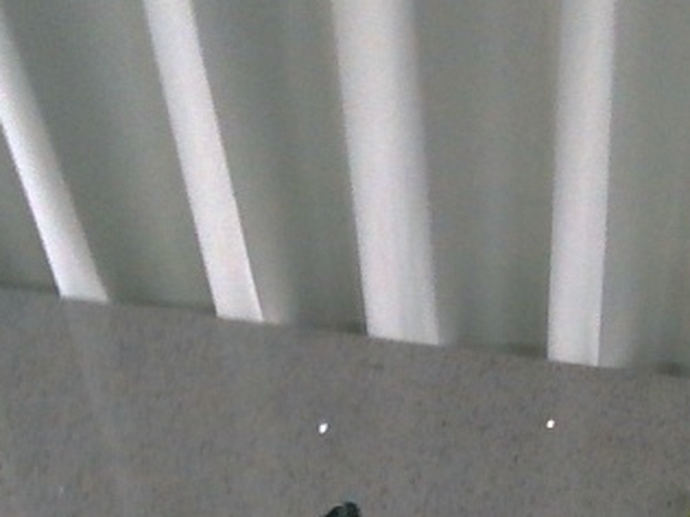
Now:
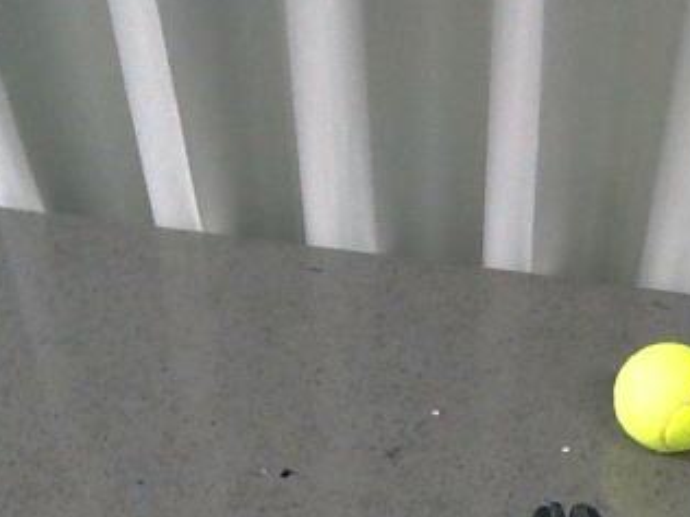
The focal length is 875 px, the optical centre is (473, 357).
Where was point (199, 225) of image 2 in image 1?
[260, 315]
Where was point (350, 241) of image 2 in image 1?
[412, 331]
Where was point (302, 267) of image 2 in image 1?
[364, 363]
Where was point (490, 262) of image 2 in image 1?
[555, 355]
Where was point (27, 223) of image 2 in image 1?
[91, 315]
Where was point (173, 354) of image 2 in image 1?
[237, 472]
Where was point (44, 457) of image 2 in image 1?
out of view
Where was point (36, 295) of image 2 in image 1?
[101, 402]
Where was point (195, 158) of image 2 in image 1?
[255, 254]
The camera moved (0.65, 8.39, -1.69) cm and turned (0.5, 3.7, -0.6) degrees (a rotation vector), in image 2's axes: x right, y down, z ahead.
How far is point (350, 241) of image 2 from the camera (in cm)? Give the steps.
Match in image 1: (412, 331)
Lens distortion: small
Without the rotation = (412, 331) rotated by (-0.5, -3.7, 0.6) degrees = (355, 338)
Shift in y = 338 - 241 = 97 px
Pixels from centre = 338 - 357 = -19 px
Depth = (focal length · move down - pixels from centre · move ahead) / shift = (875 · 8.39 - (-19) · (-1.69)) / 97 = (7341.25 - 32.11) / 97 = 7309.14 / 97 = 75.4 cm
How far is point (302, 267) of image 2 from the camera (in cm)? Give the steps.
Match in image 1: (364, 363)
Lens distortion: small
Without the rotation = (364, 363) rotated by (-0.5, -3.7, 0.6) degrees = (306, 369)
Shift in y = 369 - 267 = 102 px
Pixels from centre = 369 - 357 = 12 px
Depth = (focal length · move down - pixels from centre · move ahead) / shift = (875 · 8.39 - 12 · (-1.69)) / 102 = (7341.25 - (-20.28)) / 102 = 7361.53 / 102 = 72.2 cm
